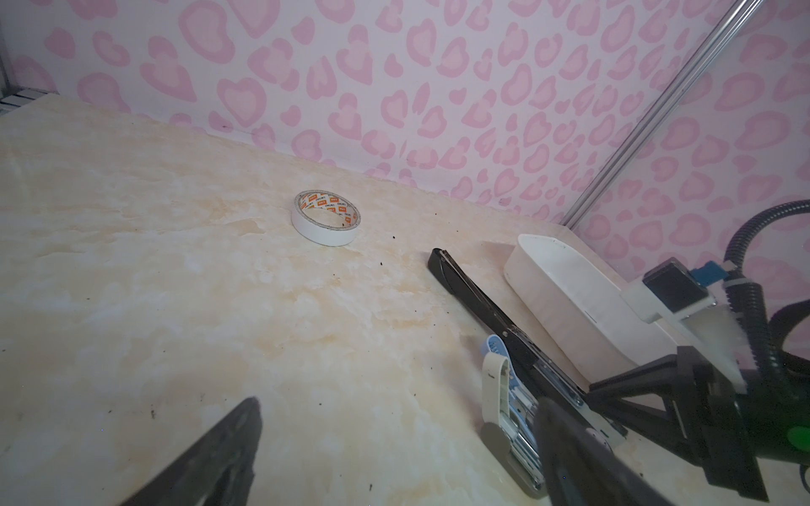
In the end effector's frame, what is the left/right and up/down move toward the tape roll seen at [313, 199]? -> left 11.2 centimetres / down 3.2 centimetres
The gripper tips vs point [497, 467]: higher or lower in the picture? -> higher
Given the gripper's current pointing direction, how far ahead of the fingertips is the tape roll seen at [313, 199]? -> 34.1 centimetres
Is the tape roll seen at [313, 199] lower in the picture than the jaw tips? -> no
